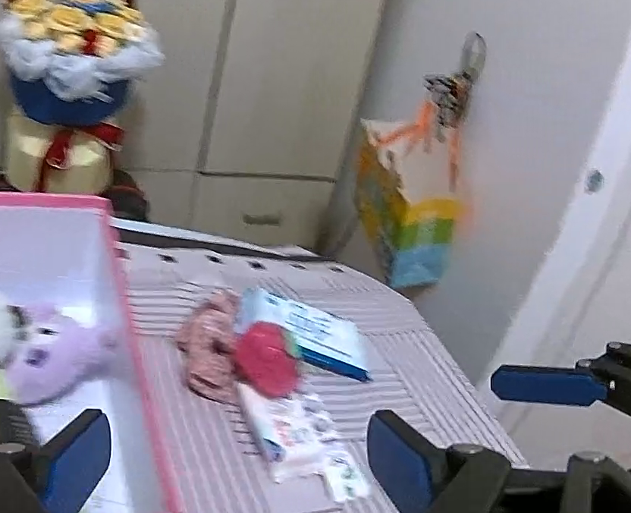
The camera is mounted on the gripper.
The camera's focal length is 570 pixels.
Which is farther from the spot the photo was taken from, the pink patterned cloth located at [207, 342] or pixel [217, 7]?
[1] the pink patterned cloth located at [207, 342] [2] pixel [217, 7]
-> 2
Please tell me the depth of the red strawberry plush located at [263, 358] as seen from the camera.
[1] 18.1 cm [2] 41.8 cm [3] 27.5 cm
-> 2
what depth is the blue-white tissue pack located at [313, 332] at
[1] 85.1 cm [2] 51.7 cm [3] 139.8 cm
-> 2
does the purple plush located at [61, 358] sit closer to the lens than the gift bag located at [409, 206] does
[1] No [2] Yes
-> 2
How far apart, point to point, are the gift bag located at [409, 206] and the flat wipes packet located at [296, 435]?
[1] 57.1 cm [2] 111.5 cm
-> 1
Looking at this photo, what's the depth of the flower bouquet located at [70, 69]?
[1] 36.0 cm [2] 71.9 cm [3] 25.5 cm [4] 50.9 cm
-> 2
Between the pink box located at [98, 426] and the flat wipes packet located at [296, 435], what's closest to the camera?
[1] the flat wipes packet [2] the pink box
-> 2
